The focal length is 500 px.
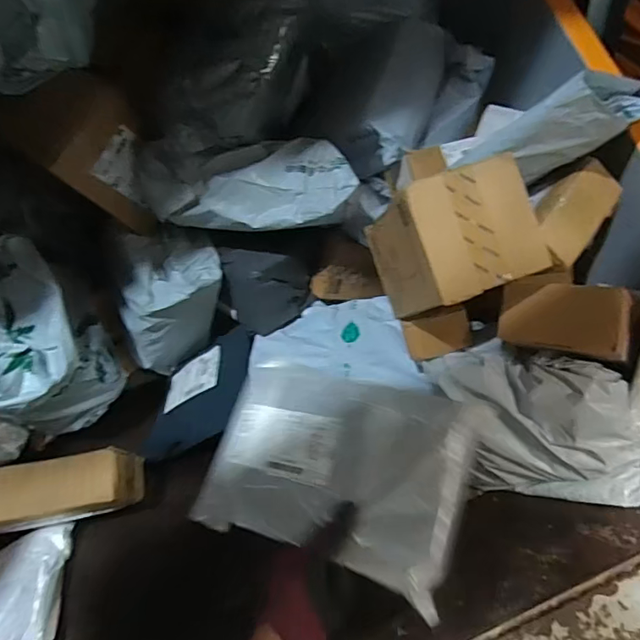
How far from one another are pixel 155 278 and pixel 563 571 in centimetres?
63.5

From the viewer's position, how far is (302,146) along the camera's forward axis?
67.1cm

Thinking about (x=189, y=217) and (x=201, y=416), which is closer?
(x=189, y=217)

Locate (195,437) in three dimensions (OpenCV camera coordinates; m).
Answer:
(-0.184, 0.174, 0.746)

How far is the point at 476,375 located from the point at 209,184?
1.361 feet

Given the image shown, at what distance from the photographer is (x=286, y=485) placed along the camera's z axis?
1.840 ft

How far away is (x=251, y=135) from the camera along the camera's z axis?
24.39 inches

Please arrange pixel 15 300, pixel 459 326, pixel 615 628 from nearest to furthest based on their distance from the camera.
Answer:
1. pixel 615 628
2. pixel 459 326
3. pixel 15 300

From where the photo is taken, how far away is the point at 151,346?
81.3 cm

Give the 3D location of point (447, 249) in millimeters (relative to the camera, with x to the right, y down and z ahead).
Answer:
(126, -70, 498)

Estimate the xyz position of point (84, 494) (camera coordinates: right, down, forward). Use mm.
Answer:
(-296, 220, 631)

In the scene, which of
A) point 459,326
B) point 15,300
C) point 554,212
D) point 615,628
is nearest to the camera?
point 615,628

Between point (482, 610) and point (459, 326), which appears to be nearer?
point (482, 610)

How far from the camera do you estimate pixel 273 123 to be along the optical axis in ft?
2.154

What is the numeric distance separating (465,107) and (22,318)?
0.684 metres

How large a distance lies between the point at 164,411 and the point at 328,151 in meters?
0.482

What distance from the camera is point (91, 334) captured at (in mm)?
750

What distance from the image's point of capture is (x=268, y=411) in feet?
2.019

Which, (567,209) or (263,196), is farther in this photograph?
(263,196)

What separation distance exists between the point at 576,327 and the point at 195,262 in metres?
0.520

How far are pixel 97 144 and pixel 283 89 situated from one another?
9.50 inches

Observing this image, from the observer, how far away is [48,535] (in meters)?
0.678

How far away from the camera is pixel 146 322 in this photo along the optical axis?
0.751 metres
